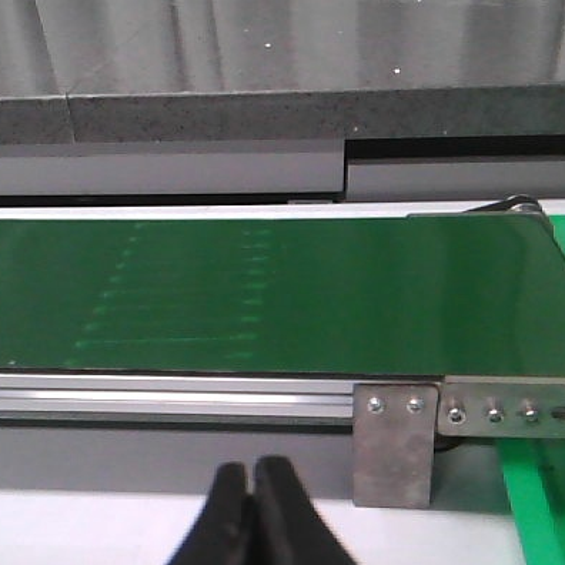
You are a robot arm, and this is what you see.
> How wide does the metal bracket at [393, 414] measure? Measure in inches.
About 1.3 in, judging by the image.
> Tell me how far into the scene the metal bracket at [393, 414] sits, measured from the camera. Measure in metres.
Estimated at 0.287 m.
